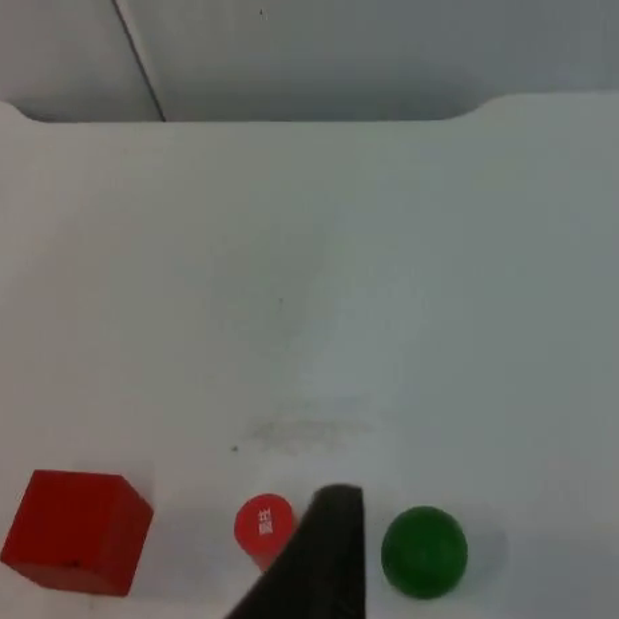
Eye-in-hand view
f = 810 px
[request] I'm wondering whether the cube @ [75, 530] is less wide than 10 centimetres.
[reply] yes
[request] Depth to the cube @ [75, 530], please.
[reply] I'd estimate 40.4 centimetres.
